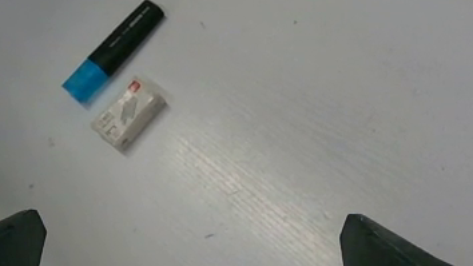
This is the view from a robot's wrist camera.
The camera sees the small white eraser seen at (139, 104) at a depth of 40.8 centimeters.
Compared with the fingertips, the blue-and-black marker sits off to the side by 7.6 centimeters to the left.
The blue-and-black marker is at a depth of 43.7 centimeters.
To reach the small white eraser seen at (139, 104), the hand has to go left.
